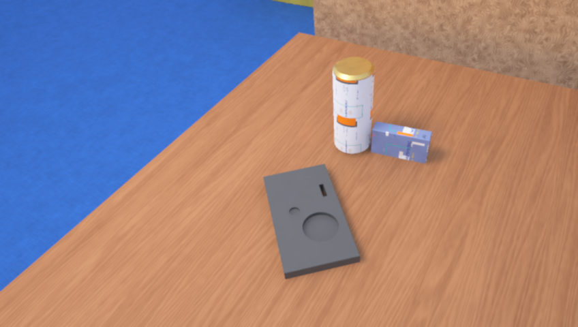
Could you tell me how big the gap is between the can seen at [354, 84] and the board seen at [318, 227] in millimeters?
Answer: 41
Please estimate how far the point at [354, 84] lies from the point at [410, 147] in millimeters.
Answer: 126
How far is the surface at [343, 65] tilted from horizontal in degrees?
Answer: 0
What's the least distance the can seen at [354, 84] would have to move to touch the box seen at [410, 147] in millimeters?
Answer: 5
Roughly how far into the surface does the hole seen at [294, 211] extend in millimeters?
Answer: 3
